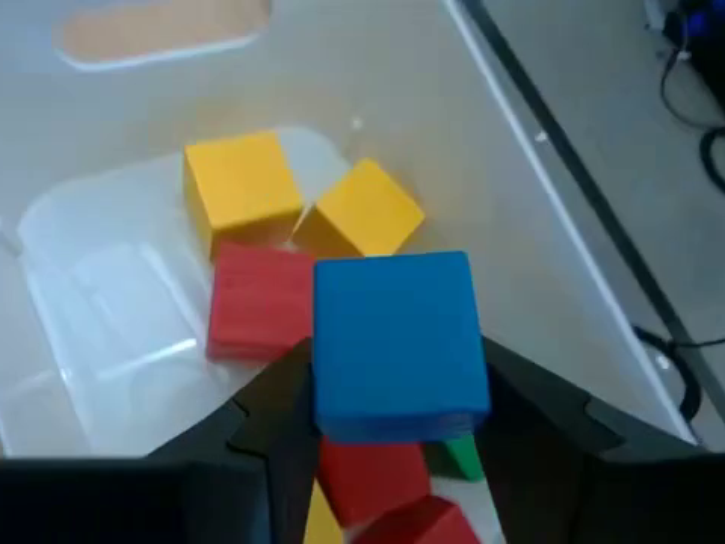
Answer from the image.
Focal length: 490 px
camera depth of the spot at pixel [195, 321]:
16.6 cm.
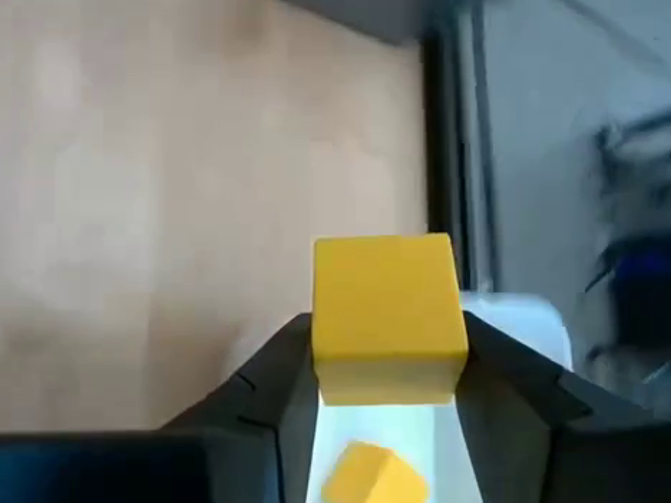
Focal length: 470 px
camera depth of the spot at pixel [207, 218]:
20.9 cm.
